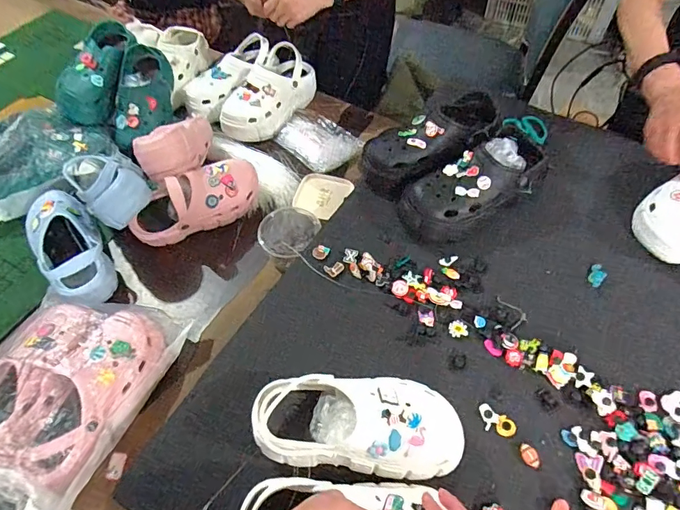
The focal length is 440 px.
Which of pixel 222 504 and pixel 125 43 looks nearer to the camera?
pixel 222 504

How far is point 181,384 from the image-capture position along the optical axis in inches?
29.05

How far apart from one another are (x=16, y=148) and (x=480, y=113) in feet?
2.926

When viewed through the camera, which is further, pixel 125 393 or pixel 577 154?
pixel 577 154

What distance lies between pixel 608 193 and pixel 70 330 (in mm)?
932

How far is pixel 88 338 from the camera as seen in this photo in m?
0.671

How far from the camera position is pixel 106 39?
3.139 feet

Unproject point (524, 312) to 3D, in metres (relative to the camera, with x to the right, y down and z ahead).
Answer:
(0.277, 0.086, 0.665)

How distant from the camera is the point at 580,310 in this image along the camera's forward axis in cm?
66.4

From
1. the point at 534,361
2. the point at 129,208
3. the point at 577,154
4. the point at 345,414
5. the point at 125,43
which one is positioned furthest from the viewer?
the point at 125,43

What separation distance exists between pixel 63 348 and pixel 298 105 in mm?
711

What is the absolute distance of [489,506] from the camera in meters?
0.529

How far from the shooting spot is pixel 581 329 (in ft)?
2.120

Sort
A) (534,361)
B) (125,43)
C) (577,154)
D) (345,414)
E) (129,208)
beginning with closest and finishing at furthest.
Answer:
1. (345,414)
2. (534,361)
3. (129,208)
4. (577,154)
5. (125,43)

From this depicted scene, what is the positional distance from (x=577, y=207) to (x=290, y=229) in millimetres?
512

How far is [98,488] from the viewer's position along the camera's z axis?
2.062ft

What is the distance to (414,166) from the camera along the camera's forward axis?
0.762 metres

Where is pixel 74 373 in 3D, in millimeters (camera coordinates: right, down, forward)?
(-372, 166, 622)

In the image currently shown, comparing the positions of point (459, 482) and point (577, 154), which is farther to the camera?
point (577, 154)

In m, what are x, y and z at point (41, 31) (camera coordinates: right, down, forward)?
(-0.876, -0.655, 1.301)

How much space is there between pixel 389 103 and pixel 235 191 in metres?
0.551

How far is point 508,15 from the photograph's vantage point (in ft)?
7.449

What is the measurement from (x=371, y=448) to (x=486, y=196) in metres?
0.430
